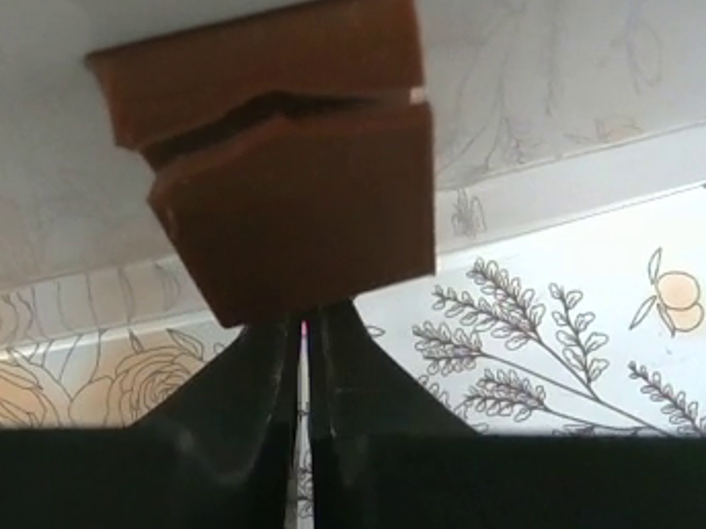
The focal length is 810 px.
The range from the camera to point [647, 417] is 7 inches.
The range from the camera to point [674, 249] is 7 inches.
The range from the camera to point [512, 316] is 7 inches.
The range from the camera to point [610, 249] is 7 inches.
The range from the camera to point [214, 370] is 4 inches.
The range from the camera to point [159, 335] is 7 inches.
